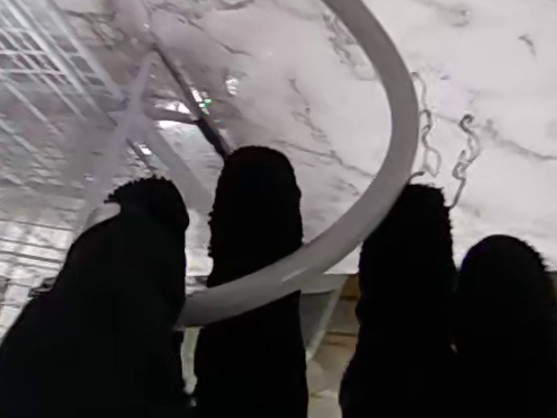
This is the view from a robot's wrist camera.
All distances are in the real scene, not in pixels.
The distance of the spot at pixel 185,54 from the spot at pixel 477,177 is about fifteen centimetres.
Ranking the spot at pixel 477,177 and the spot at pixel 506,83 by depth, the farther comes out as the spot at pixel 477,177.
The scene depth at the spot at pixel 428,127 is twenty-six centimetres.
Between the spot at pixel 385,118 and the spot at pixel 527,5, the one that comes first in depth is the spot at pixel 527,5.
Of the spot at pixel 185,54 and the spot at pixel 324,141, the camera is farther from the spot at pixel 324,141.
